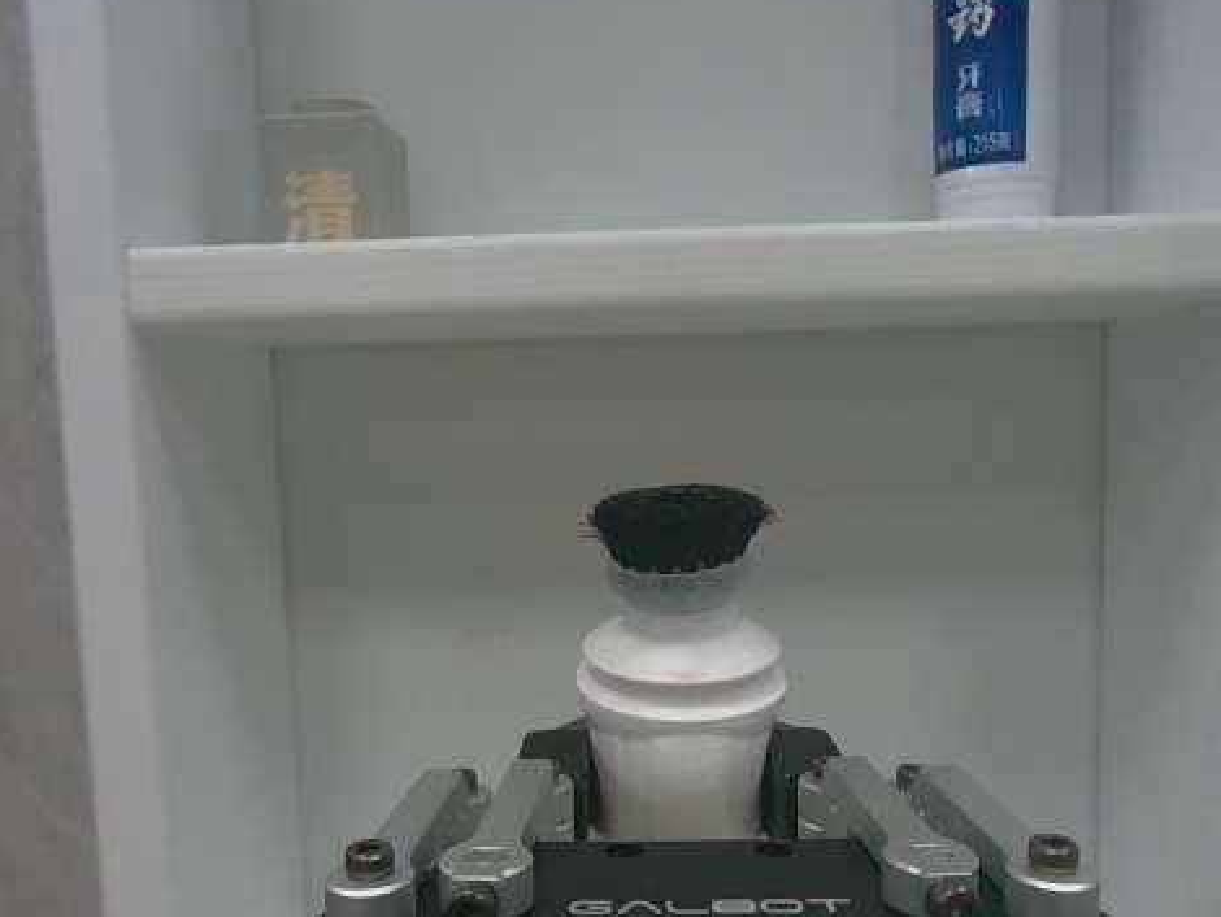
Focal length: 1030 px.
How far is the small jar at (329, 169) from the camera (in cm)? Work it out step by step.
Actual size ~ 3.9 cm
Edges: (268, 173), (405, 166)
Apparent size = sqrt((405 - 268)**2 + (173 - 166)**2) = 137 px
Distance = focal length * actual size / apparent size = 1030 * 3.9 / 137 = 29.3 cm
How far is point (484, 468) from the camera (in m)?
0.334
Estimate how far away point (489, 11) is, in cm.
31.8
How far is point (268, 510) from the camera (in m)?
0.322
